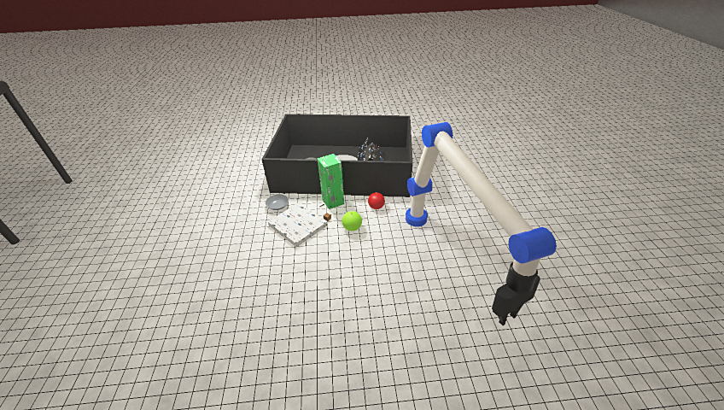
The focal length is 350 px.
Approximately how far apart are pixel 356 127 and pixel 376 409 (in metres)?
1.228

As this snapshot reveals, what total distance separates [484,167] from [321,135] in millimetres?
798

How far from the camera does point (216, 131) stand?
194.5cm

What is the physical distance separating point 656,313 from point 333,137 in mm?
1408

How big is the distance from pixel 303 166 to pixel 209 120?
3.183 ft

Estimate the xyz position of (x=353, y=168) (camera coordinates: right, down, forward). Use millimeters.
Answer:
(-36, -144, 1409)

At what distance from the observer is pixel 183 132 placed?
194.6 centimetres

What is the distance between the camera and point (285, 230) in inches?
51.84

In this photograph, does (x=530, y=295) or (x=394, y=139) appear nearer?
(x=530, y=295)

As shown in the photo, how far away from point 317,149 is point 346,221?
60.9cm

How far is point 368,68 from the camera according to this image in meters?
2.628

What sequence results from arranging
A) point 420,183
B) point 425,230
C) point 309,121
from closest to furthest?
point 420,183 < point 425,230 < point 309,121

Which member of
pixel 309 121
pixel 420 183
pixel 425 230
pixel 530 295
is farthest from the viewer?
pixel 309 121

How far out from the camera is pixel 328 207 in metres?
1.433

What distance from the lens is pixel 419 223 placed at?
4.361 feet

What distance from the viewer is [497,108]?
6.830 feet

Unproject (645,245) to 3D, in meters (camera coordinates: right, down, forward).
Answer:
(0.997, 0.143, 1.249)

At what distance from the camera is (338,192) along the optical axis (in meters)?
1.402

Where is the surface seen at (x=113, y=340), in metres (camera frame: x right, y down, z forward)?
(-0.713, 0.389, 1.019)

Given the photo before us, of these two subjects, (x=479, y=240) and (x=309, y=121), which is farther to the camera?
(x=309, y=121)

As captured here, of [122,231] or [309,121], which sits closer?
[122,231]

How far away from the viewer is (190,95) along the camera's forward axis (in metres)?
2.332

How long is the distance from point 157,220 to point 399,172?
3.203 feet
